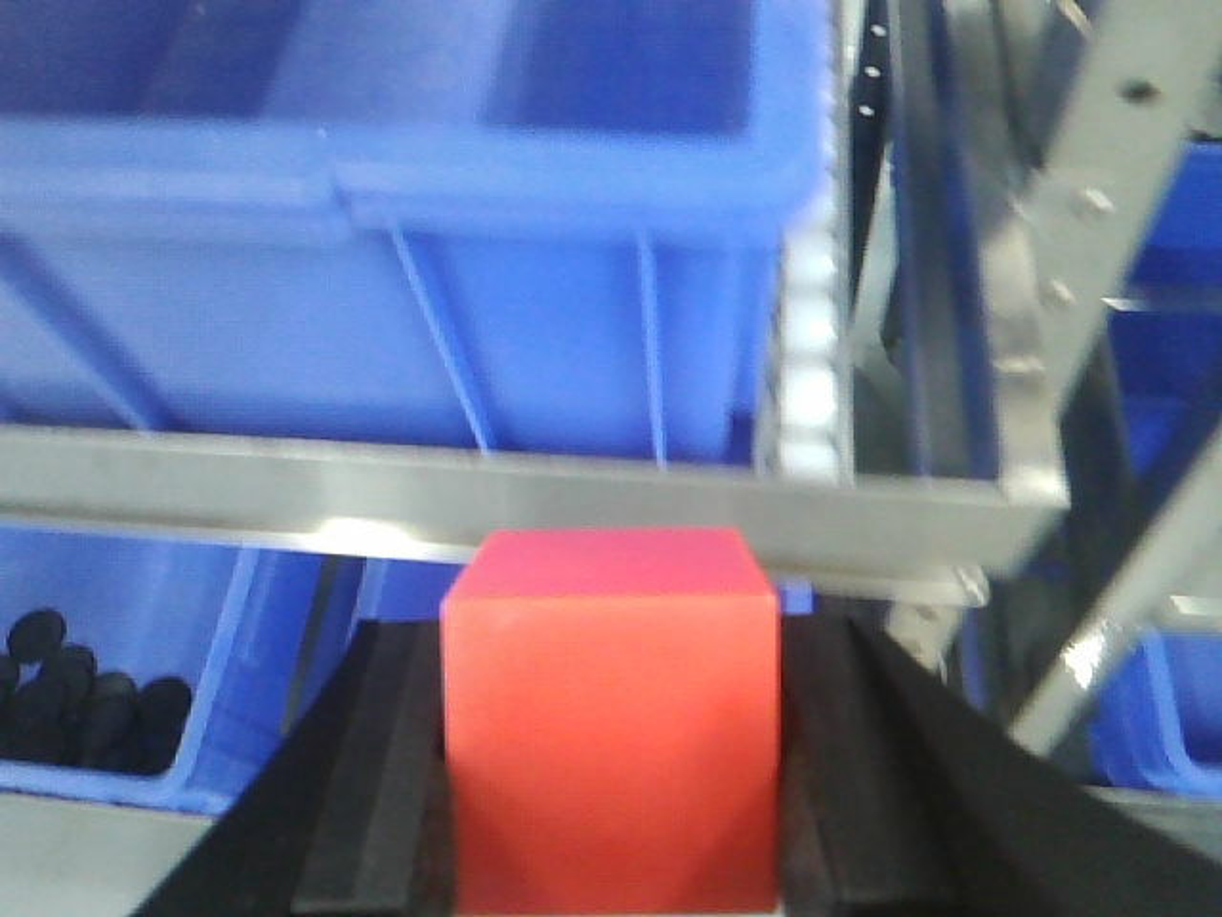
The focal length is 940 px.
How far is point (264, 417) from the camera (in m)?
0.362
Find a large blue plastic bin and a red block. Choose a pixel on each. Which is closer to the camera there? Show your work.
Large blue plastic bin: at (485, 224), depth ≈ 23.3 cm
Red block: at (613, 658), depth ≈ 9.4 cm
Compare the depths: 9.4 < 23.3
Answer: red block
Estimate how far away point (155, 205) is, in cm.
23.3
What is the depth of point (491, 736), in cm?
9.6
